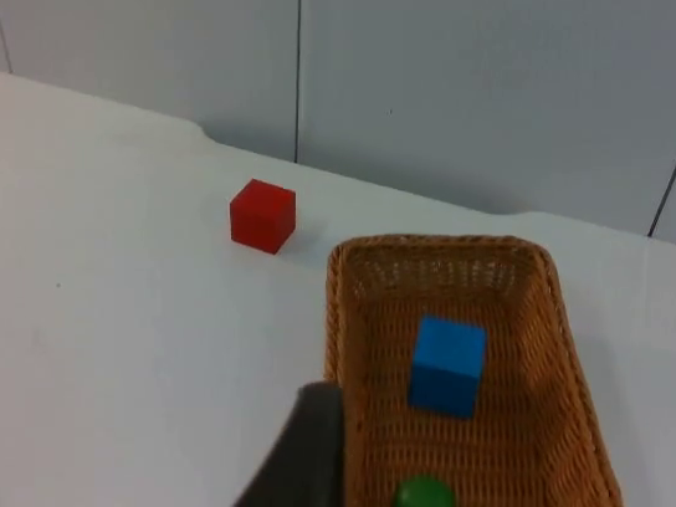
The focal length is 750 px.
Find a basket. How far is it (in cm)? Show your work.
Pixel: (508, 439)
Edge pixels: (324, 371), (580, 371)
Size in the image = 580 - 324 = 256 px
Physical size ≈ 18.8 cm
Distance from the camera = focal length * physical size / size in the image = 750 * 18.8 / 256 = 55.1 cm
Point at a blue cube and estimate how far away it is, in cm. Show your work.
Pixel: (445, 367)
Edge pixels: (438, 411), (456, 322)
Size in the image = sqrt((456 - 438)^2 + (411 - 322)^2) = 91 px
Physical size ≈ 6.9 cm
Distance from the camera = focal length * physical size / size in the image = 750 * 6.9 / 91 = 56.9 cm
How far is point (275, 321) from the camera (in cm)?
66.9
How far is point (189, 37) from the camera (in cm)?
84.8
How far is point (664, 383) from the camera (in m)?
0.634
